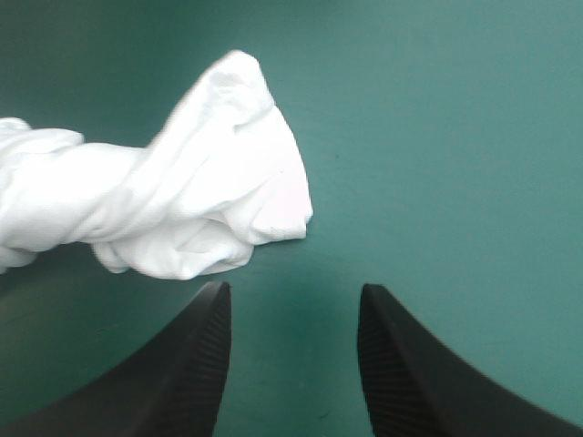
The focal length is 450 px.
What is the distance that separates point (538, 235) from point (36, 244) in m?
0.283

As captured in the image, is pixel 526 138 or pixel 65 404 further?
pixel 526 138

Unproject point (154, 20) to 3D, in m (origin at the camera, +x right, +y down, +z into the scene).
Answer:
(-0.094, -0.122, 0.313)

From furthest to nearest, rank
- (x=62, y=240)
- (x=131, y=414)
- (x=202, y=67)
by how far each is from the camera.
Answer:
(x=202, y=67) > (x=62, y=240) > (x=131, y=414)

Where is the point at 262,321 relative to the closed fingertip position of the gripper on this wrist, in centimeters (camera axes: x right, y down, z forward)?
(-1.8, 4.2, 14.5)

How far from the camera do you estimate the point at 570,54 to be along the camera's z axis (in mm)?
300

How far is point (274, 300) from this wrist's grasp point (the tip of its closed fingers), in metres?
0.151

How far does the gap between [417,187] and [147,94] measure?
186 mm

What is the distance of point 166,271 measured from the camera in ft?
0.829

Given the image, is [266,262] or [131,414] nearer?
[131,414]

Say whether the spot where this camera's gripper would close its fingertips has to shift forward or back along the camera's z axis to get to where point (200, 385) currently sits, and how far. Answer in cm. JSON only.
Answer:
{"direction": "back", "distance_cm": 3.3}

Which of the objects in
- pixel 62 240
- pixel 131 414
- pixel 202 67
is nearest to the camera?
pixel 131 414

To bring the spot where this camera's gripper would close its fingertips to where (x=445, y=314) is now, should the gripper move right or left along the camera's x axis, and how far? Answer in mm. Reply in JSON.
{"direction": "right", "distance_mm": 89}

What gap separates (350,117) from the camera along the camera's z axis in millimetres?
294

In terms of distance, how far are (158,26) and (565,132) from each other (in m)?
0.276

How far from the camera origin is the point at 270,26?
0.311 metres

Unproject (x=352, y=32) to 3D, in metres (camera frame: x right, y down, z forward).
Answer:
(0.043, -0.113, 0.309)

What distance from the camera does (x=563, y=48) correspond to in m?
0.301

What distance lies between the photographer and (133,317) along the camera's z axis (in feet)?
0.881

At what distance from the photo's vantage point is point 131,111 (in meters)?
0.298

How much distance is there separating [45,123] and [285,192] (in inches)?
6.50

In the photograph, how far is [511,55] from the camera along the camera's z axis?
0.301m

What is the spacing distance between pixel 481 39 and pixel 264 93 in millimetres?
151

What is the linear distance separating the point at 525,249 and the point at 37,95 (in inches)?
12.77

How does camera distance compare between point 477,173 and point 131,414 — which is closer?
point 131,414

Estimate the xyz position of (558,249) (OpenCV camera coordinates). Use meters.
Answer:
(0.159, 0.031, 0.270)

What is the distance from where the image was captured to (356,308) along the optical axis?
267mm
